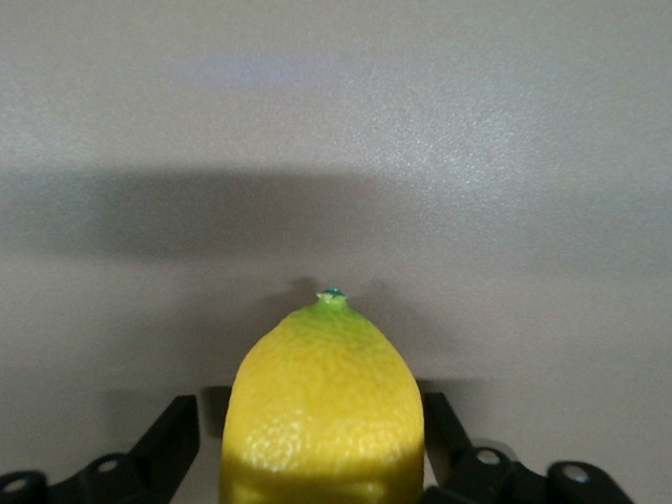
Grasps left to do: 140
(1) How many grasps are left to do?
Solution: 140 grasps
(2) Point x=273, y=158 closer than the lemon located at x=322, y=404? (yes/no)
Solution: No
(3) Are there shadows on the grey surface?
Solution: Yes, there are.
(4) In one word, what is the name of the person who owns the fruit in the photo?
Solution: Unknown
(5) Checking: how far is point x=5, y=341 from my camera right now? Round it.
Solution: Approx. 6 in
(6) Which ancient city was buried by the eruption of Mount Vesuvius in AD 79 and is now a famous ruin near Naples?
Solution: The city was Pompeii.
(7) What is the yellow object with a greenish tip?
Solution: It is a lemon.
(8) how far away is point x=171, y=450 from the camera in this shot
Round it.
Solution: Approx. 5 in
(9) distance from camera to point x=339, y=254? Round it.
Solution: Approx. 6 in
